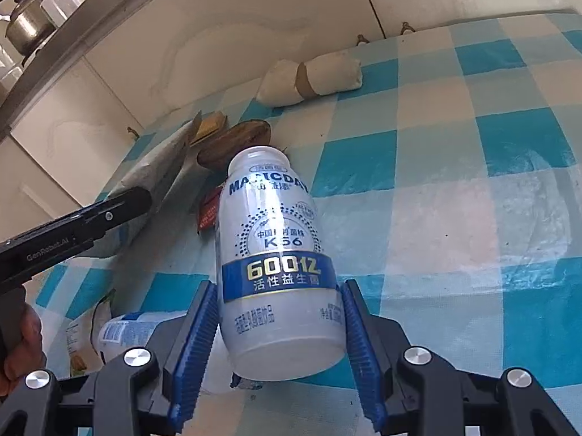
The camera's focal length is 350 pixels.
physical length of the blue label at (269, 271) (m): 0.036
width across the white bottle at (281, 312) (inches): 1.4
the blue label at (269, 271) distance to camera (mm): 102
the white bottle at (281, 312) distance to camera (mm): 94
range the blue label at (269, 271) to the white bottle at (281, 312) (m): 0.013
